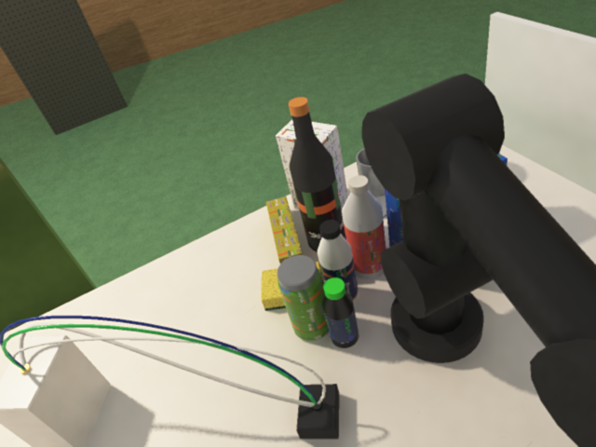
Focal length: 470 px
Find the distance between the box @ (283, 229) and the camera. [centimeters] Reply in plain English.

Close to 90.7 cm.

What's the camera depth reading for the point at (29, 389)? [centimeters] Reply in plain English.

I'd estimate 61.5 cm.

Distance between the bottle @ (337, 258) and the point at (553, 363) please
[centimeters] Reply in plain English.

Just about 35.9 cm.

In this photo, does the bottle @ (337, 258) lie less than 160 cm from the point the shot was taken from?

yes

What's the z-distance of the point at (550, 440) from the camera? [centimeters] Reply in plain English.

About 58.4 cm from the camera.

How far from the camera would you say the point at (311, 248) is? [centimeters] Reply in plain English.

Close to 90.8 cm.

